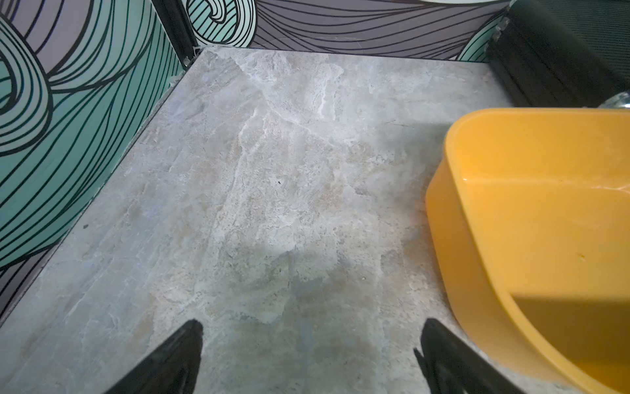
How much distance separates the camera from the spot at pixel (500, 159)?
The spot at pixel (500, 159) sits about 7.4 inches away.

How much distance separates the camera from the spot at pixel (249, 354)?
The spot at pixel (249, 354) sits about 5.7 inches away.

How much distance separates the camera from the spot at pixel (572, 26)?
The spot at pixel (572, 26) sits about 8.7 inches away.

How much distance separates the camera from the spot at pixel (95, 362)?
The spot at pixel (95, 362) sits about 5.7 inches away.

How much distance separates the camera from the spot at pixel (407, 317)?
The spot at pixel (407, 317) sits about 6.0 inches away.

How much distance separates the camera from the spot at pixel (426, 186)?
The spot at pixel (426, 186) sits about 8.2 inches away.

